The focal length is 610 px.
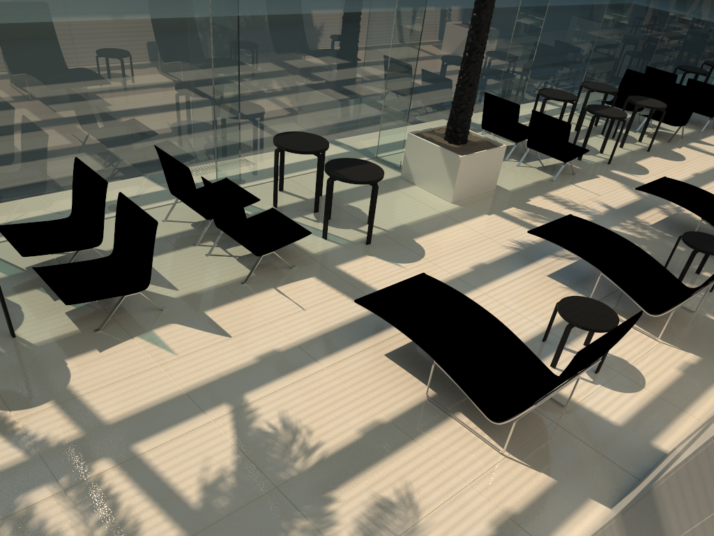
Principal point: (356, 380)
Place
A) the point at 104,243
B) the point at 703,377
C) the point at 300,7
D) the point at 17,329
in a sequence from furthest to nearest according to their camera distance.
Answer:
1. the point at 300,7
2. the point at 104,243
3. the point at 703,377
4. the point at 17,329

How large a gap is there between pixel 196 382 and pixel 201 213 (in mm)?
2438

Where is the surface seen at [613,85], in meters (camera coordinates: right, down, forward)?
(5.56, -6.39, 13.16)

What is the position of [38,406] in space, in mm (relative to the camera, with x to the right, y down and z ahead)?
(-2397, 190, 4579)

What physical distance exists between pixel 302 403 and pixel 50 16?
4251 millimetres

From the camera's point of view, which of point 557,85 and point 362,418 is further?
point 557,85

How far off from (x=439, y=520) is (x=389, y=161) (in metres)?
6.61

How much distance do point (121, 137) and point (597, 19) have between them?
31.2 ft

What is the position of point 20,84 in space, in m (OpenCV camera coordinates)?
(-3.13, -2.76, 5.66)

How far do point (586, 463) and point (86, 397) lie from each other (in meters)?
3.94

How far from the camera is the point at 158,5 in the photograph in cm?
610

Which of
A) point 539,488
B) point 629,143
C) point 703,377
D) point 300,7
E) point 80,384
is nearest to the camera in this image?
point 539,488

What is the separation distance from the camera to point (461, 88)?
316 inches

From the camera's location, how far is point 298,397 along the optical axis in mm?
4987

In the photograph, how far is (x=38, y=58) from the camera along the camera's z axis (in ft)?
18.5

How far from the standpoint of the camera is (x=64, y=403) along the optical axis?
4637mm

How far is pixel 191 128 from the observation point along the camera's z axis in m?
7.04

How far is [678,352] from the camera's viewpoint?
6.14 m

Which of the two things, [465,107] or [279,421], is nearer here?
[279,421]

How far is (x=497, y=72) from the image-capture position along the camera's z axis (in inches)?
404

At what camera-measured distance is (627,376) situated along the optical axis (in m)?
5.73

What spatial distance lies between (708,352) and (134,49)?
21.7 ft

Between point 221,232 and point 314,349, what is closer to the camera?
point 314,349
